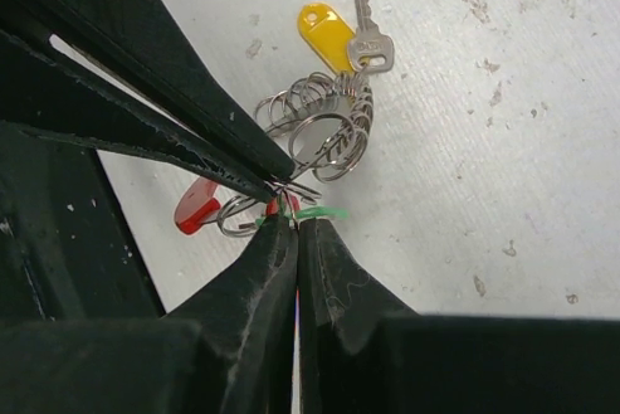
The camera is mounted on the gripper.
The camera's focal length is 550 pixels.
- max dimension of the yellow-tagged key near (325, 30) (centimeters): 4
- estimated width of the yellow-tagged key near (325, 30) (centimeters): 2
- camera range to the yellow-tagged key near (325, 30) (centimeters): 30
